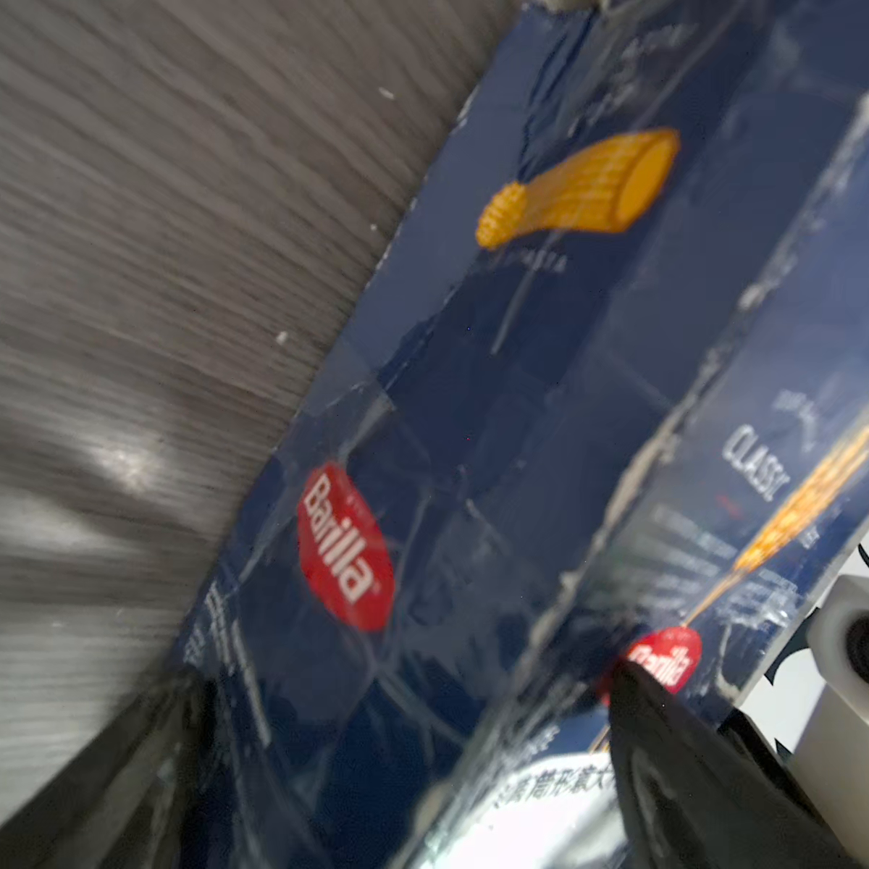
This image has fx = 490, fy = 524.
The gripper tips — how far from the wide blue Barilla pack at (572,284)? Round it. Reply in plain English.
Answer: It measures 0.08 m.
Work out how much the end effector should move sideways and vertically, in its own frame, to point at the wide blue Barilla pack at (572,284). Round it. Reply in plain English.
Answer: The gripper should go 0.02 m to the right and 0.07 m up.
